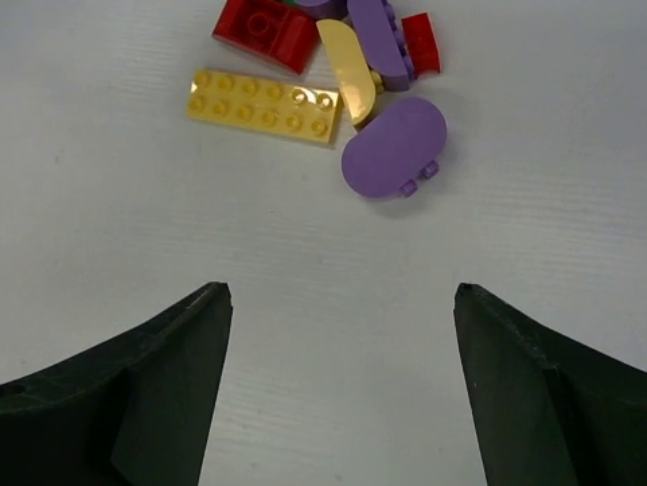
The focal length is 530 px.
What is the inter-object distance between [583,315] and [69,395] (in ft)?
0.934

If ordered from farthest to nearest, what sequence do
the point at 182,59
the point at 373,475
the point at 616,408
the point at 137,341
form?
1. the point at 182,59
2. the point at 373,475
3. the point at 137,341
4. the point at 616,408

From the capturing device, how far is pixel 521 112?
0.299m

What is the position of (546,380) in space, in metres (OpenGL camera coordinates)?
(0.034, -0.021, -0.080)

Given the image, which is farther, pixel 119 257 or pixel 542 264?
pixel 119 257

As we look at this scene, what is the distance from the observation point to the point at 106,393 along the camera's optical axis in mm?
79

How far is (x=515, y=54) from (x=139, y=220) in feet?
0.837

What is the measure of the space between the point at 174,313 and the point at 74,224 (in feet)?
0.897

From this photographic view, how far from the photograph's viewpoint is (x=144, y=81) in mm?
347

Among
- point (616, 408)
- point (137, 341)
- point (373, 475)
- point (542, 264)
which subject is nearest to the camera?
point (616, 408)

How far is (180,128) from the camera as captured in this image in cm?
34.2

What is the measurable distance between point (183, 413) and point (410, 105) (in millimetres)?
216

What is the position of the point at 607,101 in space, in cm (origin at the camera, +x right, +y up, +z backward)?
(16.0, 8.0, -29.0)

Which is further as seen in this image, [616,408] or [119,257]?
[119,257]

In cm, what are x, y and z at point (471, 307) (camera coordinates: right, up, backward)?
(3.7, -1.6, -13.1)

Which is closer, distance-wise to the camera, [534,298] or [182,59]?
[534,298]

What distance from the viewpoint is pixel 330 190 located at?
32.3 cm

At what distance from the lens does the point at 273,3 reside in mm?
307

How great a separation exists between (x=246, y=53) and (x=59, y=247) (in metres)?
0.180

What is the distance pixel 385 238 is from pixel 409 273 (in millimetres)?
25

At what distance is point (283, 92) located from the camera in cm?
31.8

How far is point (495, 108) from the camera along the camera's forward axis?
0.992ft

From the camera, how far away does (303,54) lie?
31.6 centimetres
